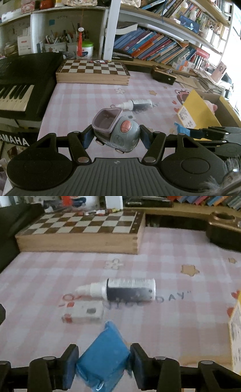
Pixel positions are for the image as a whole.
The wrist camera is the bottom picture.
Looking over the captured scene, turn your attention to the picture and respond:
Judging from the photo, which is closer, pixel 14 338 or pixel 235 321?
pixel 235 321

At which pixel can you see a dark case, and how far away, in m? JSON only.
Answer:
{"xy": [236, 234], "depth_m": 0.394}

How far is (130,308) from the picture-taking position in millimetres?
310

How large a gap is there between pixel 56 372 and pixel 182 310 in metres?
0.24

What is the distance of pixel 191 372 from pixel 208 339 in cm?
19.6

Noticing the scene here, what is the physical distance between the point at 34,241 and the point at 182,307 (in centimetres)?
34.5

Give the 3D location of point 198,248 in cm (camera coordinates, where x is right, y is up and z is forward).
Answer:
(16.8, 9.8, 43.5)

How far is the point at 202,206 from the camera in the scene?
529mm

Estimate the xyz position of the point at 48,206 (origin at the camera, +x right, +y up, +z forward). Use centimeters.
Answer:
(-23.1, 28.8, 63.8)

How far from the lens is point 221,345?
0.25 metres

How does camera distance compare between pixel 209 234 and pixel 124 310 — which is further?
pixel 209 234

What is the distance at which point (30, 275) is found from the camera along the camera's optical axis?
1.290 ft

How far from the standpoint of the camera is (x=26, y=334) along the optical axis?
28.1 cm

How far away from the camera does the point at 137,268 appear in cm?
38.6

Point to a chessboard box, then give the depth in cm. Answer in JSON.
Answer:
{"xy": [83, 231], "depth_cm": 41.6}

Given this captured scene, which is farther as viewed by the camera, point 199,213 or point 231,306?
point 199,213

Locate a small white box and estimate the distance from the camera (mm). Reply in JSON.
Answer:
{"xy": [82, 315], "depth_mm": 288}

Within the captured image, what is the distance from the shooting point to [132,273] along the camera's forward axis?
375 mm

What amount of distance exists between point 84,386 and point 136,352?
0.451ft

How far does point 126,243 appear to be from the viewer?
410 millimetres

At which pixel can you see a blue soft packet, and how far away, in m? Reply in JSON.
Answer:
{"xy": [102, 361], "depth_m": 0.120}
